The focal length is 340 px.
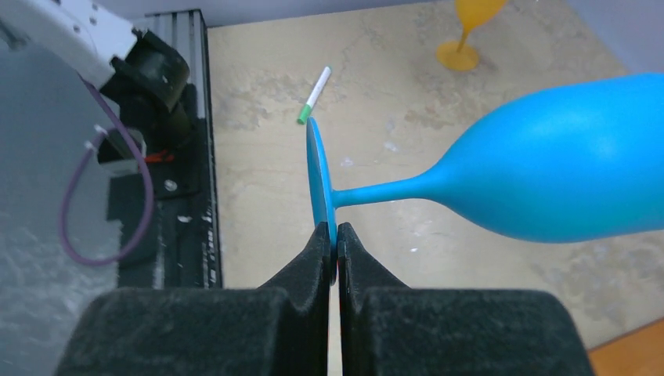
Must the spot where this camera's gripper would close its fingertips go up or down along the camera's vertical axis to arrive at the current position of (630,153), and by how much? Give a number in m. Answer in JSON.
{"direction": "up", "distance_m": 0.031}

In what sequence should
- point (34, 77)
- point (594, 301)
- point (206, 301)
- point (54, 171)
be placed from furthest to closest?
point (34, 77)
point (54, 171)
point (594, 301)
point (206, 301)

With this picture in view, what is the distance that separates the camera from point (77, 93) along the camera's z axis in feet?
1.69

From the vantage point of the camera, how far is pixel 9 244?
15.74 inches

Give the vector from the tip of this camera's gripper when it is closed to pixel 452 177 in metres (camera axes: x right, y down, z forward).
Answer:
(0.054, -0.023, 0.006)

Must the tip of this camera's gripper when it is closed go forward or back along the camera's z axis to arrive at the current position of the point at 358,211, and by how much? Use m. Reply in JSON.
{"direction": "forward", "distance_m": 0.292}

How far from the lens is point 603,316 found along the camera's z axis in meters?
0.38

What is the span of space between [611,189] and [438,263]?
28.8 cm

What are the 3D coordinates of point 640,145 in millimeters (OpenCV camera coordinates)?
(121, -19, 134)

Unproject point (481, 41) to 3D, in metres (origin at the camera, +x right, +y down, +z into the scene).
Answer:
(0.258, -0.274, 0.610)

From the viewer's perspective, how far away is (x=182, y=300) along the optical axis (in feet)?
0.11

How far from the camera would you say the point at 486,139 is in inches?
6.00

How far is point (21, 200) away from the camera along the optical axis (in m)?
0.43

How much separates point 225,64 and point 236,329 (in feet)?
2.00

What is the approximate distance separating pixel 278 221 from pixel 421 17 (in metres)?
0.48

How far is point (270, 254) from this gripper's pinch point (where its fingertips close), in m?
0.28

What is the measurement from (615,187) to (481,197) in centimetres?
5.1

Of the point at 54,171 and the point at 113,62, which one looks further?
the point at 54,171

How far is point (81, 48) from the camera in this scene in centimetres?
32.3

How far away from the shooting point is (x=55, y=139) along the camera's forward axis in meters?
0.47

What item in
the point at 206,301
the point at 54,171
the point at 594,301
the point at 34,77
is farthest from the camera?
the point at 34,77

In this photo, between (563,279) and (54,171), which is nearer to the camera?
(563,279)

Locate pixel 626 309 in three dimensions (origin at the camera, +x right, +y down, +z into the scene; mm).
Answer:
(333, 133, 388)

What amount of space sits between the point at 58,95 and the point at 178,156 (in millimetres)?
238

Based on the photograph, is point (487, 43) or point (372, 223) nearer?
point (372, 223)

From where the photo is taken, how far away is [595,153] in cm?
13.5

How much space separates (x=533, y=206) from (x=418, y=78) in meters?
0.46
